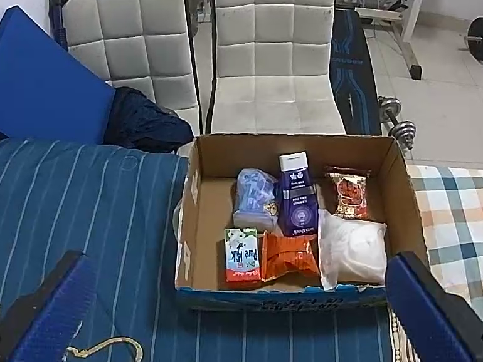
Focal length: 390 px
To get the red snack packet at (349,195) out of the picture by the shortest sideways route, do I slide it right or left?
right
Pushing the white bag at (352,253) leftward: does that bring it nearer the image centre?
yes
